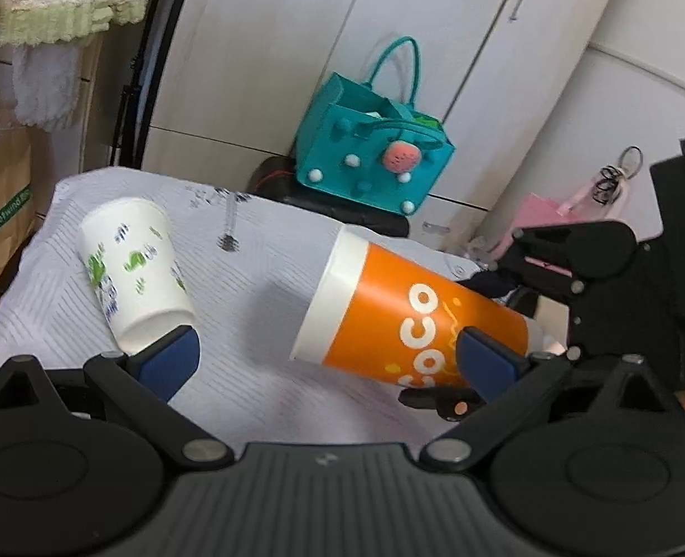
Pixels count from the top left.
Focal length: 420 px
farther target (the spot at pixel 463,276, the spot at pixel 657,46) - The spot at pixel 657,46.
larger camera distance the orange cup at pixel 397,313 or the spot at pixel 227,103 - The spot at pixel 227,103.
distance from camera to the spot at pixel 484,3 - 0.795 metres.
